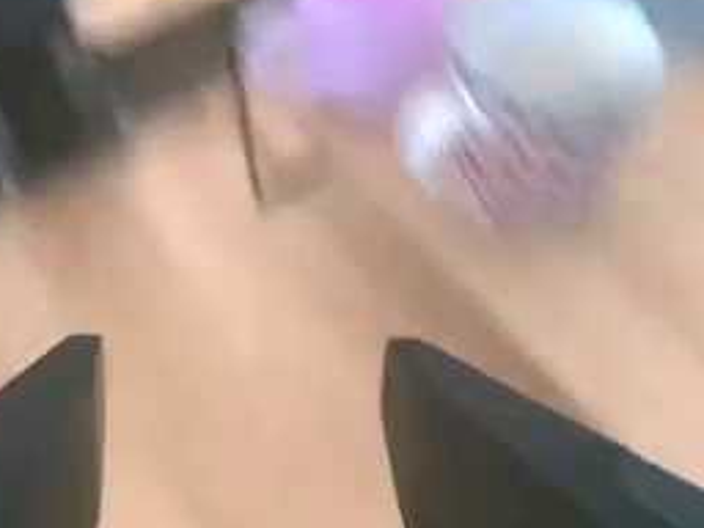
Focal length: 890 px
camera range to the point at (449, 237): 19 inches.
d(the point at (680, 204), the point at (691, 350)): 3 inches.
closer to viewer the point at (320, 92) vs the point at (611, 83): The point at (611, 83).
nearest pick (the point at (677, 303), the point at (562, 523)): The point at (562, 523).
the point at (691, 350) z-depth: 17 inches.
